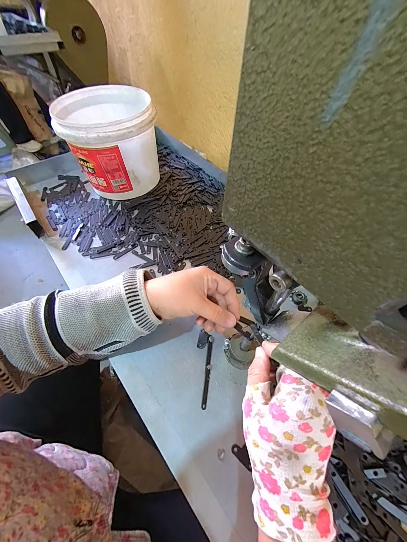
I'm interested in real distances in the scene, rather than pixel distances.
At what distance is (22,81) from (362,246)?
2.510 meters

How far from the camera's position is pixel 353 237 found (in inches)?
2.62

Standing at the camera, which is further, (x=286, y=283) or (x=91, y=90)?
(x=91, y=90)

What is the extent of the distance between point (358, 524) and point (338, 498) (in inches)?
0.94

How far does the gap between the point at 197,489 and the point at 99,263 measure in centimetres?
34.1

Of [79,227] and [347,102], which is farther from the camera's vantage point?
[79,227]

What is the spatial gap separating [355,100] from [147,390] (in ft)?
1.036

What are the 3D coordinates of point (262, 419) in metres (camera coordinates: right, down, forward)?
(0.049, 0.123, 0.179)

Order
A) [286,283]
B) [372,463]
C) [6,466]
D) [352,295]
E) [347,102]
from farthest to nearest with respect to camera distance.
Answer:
[372,463]
[6,466]
[286,283]
[352,295]
[347,102]

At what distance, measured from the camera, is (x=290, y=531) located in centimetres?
15.0

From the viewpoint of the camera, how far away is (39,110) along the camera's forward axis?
186.2 cm

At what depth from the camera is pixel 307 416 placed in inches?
6.36

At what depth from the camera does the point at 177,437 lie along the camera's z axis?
9.81 inches

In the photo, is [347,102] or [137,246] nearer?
[347,102]

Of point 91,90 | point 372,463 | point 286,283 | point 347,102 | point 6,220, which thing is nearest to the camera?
point 347,102

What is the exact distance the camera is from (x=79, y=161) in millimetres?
425

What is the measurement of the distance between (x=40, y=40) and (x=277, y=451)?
203.5 centimetres

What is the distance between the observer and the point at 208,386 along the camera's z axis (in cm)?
28.0

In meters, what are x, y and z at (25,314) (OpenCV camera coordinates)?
(-0.211, 0.051, 0.256)

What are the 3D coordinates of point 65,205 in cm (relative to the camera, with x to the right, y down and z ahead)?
(-30.1, -14.3, 47.1)

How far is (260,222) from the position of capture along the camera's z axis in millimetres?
95

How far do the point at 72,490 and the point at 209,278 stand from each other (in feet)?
0.943

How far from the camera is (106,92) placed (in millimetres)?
459
